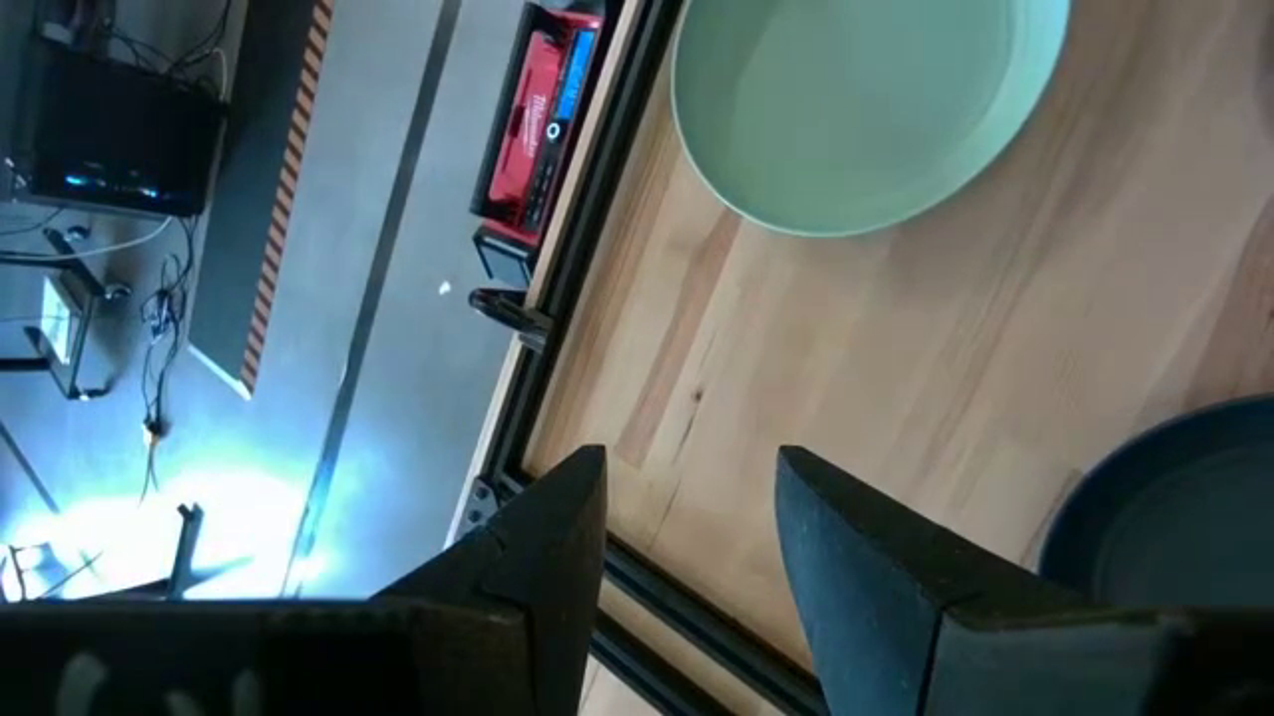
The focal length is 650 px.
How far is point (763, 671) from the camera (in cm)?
37.6
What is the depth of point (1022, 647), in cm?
5.0
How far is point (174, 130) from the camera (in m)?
2.379
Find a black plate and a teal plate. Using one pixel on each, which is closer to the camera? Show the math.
Black plate: pixel (1161, 534), depth ~ 28.0 cm
Teal plate: pixel (856, 100), depth ~ 35.7 cm
Compare the depths: 28.0 < 35.7
Closer: black plate
